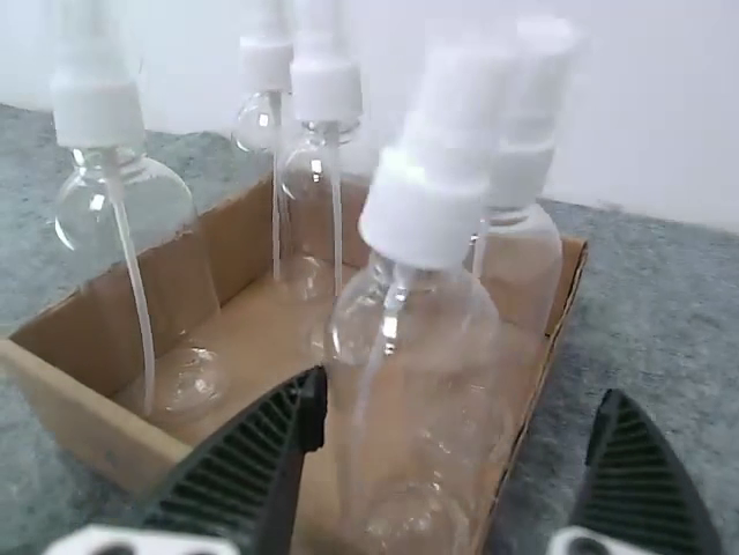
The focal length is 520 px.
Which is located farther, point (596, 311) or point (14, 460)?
point (596, 311)

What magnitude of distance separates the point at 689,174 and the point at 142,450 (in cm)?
34.3

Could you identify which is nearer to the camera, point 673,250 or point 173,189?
point 173,189

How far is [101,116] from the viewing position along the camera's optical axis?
0.498 ft

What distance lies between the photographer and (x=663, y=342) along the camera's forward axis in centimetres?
26.0

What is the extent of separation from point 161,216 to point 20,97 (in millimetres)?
457

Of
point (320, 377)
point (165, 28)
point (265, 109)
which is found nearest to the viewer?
point (320, 377)

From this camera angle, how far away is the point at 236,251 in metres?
0.27

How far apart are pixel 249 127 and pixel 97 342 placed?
0.11 metres

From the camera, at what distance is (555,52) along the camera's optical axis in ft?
0.37

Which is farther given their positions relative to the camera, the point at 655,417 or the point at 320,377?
the point at 655,417

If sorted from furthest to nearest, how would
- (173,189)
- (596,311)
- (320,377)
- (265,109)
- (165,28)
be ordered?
(165,28) > (596,311) > (265,109) > (173,189) > (320,377)

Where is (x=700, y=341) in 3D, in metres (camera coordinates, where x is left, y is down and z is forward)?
(-0.160, 0.032, 0.261)

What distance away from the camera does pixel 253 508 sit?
84 mm

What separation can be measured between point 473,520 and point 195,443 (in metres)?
0.11

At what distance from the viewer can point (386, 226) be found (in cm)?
10.4

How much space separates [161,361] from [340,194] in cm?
9.9

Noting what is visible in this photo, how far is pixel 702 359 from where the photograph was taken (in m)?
0.25

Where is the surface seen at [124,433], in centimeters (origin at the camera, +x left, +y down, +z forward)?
(7.6, 4.5, 15.4)

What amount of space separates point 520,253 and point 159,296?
12.9 centimetres

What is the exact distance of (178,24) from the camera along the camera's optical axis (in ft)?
1.33

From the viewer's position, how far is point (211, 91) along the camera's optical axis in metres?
0.43

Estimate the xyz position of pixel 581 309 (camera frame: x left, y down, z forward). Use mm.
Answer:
(-108, 17, 281)
